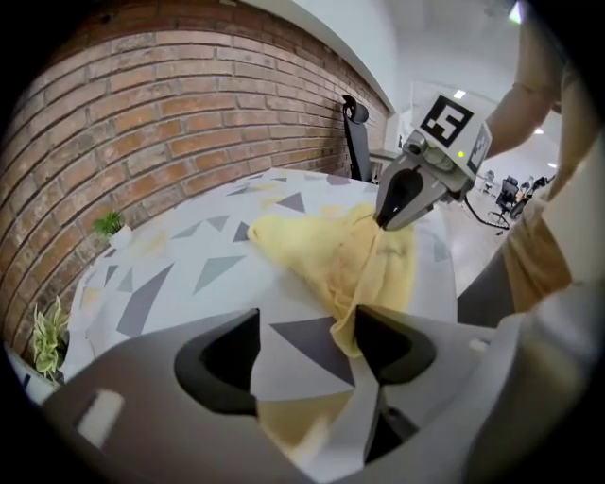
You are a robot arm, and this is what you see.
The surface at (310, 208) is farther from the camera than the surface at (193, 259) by ten centimetres.
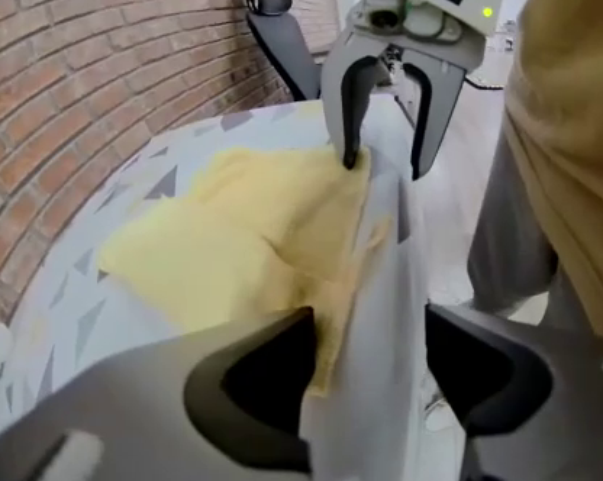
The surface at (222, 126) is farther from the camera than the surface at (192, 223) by twenty-one centimetres.
